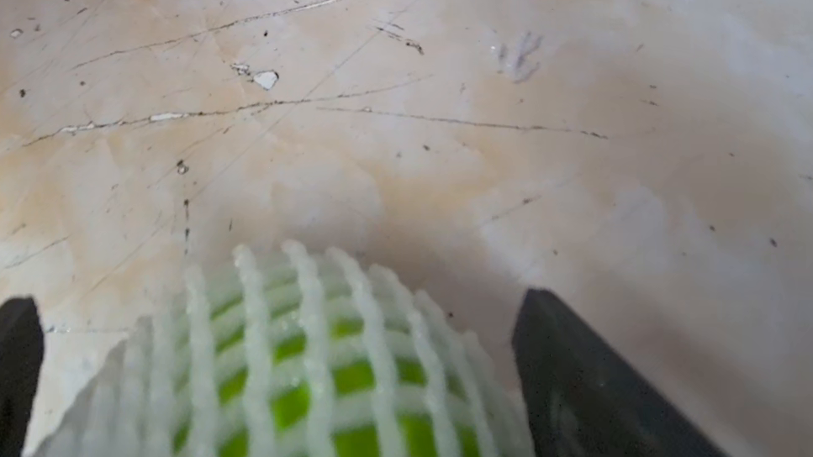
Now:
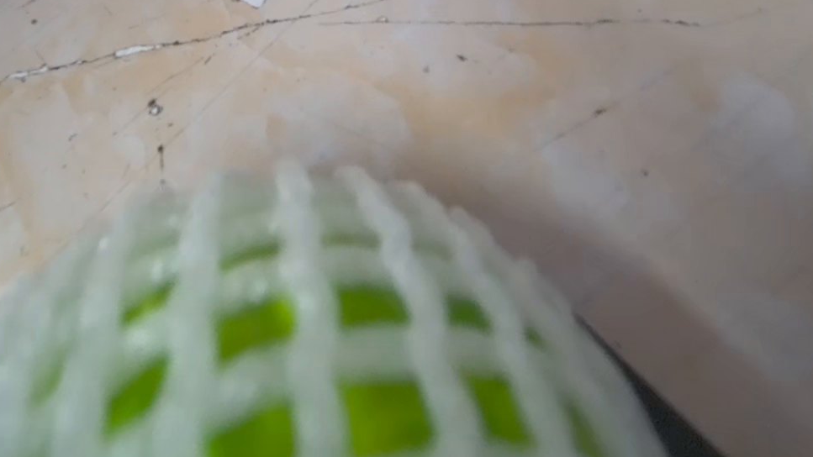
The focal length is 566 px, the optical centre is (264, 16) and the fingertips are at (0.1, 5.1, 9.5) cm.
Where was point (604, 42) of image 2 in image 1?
[535, 144]
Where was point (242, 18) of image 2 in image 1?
[255, 97]
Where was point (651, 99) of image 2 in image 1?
[566, 194]
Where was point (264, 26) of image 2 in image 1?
[272, 106]
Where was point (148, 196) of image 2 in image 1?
[176, 242]
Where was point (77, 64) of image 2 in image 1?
[119, 124]
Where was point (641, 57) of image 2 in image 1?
[561, 159]
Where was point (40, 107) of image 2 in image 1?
[88, 159]
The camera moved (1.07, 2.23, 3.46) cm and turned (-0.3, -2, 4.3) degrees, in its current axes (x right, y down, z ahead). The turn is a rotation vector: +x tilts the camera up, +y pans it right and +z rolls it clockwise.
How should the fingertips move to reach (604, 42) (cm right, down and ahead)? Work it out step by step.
Same point in image 1: (535, 144)
Lens distortion: small, but non-square pixels can throw off triangulation
Estimated depth ≈ 12.6 cm
Right of the camera = (x - centre x) · depth / focal length = (604 - 264) · 12.6 / 566 = 7.6 cm
Down from the camera = (y - centre y) · depth / focal length = (42 - 16) · 12.6 / 566 = 0.6 cm
From the fingertips = (right, down, depth) - fingertips = (7.6, 0.6, 12.6) - (0.1, 5.1, 9.5) = (7.5, -4.5, 3.1) cm
Between the fingers? no
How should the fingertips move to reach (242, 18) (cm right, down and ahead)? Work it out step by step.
Same point in image 1: (255, 97)
Lens distortion: small, but non-square pixels can throw off triangulation
Estimated depth ≈ 14.3 cm
Right of the camera = (x - centre x) · depth / focal length = (242 - 264) · 14.3 / 566 = -0.6 cm
Down from the camera = (y - centre y) · depth / focal length = (18 - 16) · 14.3 / 566 = 0.1 cm
From the fingertips = (right, down, depth) - fingertips = (-0.6, 0.1, 14.3) - (0.1, 5.1, 9.5) = (-0.7, -5.0, 4.8) cm
Between the fingers? no
